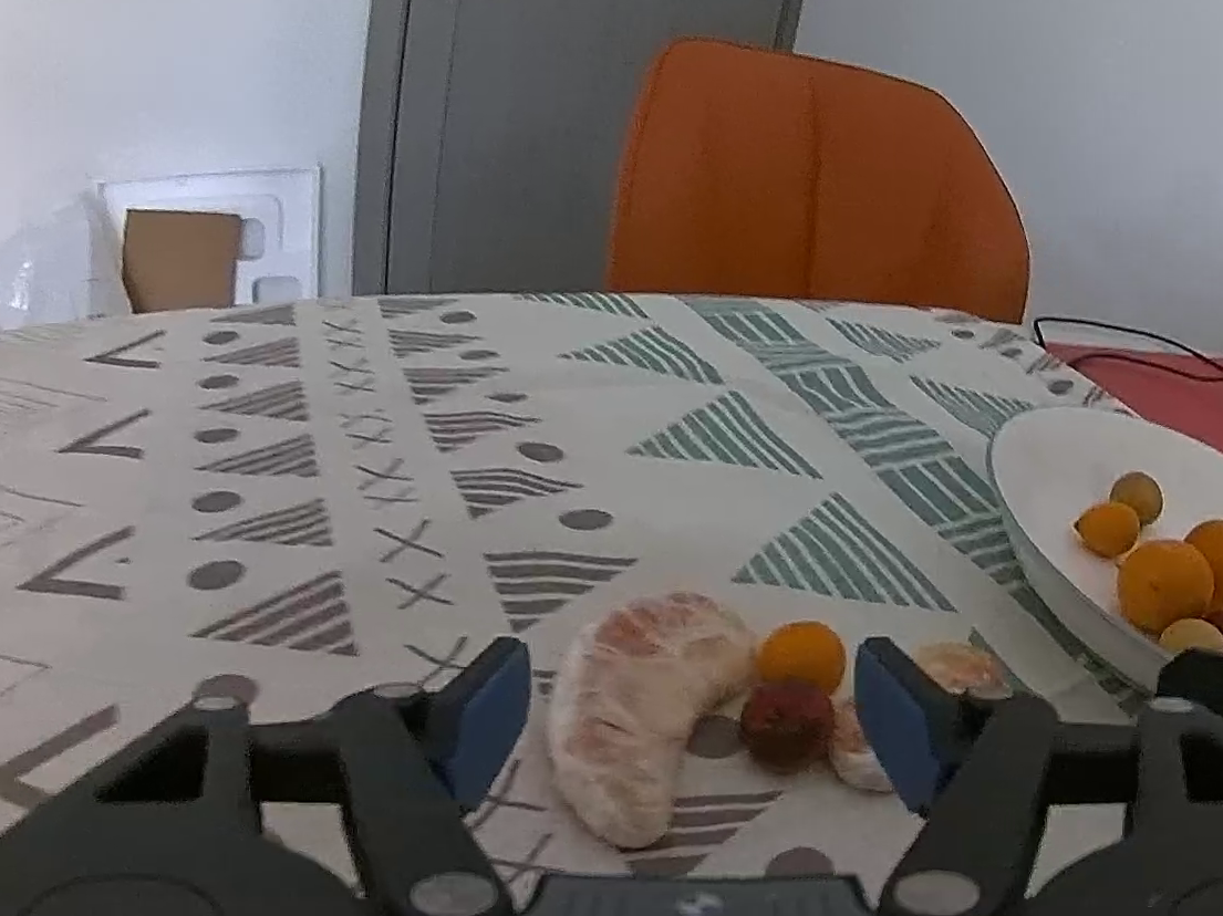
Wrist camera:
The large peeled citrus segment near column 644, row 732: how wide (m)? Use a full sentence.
To fit around the large peeled citrus segment near column 644, row 732, the fingers should spread 0.038 meters.

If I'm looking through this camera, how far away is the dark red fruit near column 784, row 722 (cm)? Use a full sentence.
The depth of the dark red fruit near column 784, row 722 is 20.3 centimeters.

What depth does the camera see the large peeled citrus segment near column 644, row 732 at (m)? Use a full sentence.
The large peeled citrus segment near column 644, row 732 is at a depth of 0.196 meters.

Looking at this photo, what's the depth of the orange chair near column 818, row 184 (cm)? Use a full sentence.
In camera coordinates, the orange chair near column 818, row 184 has a depth of 79.8 centimeters.

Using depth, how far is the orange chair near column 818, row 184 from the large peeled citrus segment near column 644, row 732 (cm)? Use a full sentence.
The vector from the orange chair near column 818, row 184 to the large peeled citrus segment near column 644, row 732 has a length of 70.8 centimeters.

